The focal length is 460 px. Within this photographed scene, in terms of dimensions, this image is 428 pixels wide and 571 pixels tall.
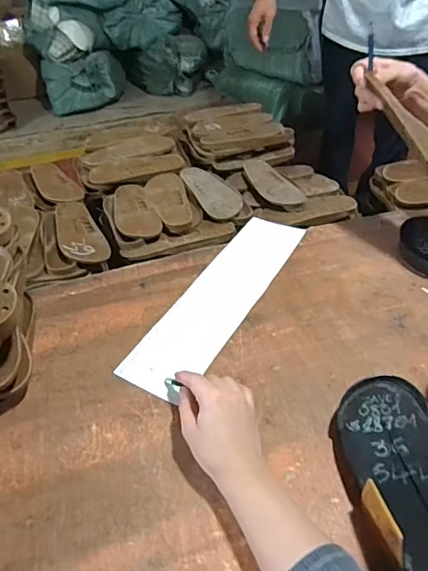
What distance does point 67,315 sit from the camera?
65.8 cm

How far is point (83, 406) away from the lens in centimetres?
53.5

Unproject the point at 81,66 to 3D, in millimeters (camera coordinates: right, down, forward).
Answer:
(-710, -1176, 2472)

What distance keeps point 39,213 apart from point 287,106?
1209mm

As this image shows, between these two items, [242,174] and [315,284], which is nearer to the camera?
[315,284]

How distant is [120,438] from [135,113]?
2273mm

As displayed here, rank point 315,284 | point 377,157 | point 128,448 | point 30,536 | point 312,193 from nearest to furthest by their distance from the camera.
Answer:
point 30,536 < point 128,448 < point 315,284 < point 312,193 < point 377,157

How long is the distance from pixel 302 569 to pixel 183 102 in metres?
2.493

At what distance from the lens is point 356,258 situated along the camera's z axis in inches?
28.87

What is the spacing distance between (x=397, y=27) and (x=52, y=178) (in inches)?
39.82

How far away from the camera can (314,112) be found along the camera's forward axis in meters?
1.915

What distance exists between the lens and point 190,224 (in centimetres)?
103.4

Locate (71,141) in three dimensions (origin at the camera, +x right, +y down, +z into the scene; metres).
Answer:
(-0.759, -0.766, 2.453)

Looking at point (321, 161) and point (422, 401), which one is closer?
point (422, 401)

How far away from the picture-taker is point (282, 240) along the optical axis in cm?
76.7

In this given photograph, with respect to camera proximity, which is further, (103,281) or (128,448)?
(103,281)

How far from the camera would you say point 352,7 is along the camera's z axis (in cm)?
125.9

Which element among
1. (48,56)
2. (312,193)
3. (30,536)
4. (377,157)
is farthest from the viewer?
(48,56)

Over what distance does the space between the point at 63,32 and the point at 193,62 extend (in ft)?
2.319

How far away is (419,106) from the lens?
75.6 centimetres

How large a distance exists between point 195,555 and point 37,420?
0.235 meters

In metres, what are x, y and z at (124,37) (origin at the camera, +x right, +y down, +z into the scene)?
(-0.489, -1.353, 2.515)

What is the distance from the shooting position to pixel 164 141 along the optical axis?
1442 millimetres
